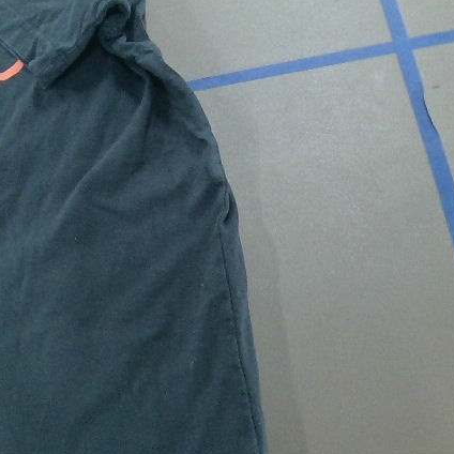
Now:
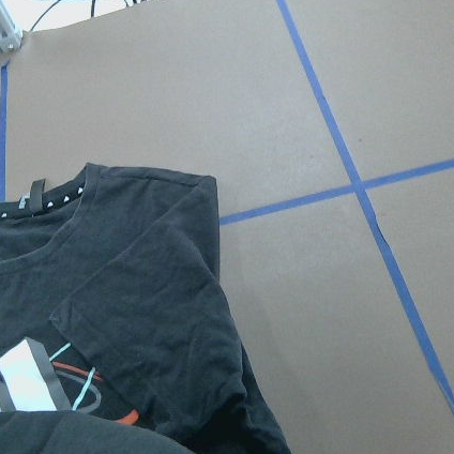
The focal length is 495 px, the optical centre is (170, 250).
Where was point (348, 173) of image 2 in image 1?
[389, 26]
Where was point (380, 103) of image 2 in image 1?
out of view
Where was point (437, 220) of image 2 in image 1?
out of view
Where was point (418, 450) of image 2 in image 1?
[441, 453]
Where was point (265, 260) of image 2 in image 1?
[243, 145]
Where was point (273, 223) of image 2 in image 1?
[265, 92]
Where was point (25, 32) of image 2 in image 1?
out of view
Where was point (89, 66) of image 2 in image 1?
out of view
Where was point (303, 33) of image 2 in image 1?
out of view
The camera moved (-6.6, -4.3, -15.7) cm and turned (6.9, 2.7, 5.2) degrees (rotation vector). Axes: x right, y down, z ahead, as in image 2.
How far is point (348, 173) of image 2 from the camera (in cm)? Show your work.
Match in image 1: (389, 26)
Lens distortion: small
With the camera's turn undone = (389, 26) rotated by (-6.9, -2.7, -5.2) degrees = (335, 81)
Disparity in y = 81 − 173 = -92 px
Pixels from centre = 81 − 250 = -169 px
Depth = (focal length × move down − pixels from centre × move ahead) ÷ disparity = (495 × (-4.3) − (-169) × (-15.7)) ÷ (-92) = (-2128.5 − 2653.3) ÷ (-92) = -4781.8 ÷ (-92) = 52.0 cm
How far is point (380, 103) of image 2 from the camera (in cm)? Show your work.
Match in image 1: out of view, so can't triangulate
Depth by eye ≈ 55.3 cm
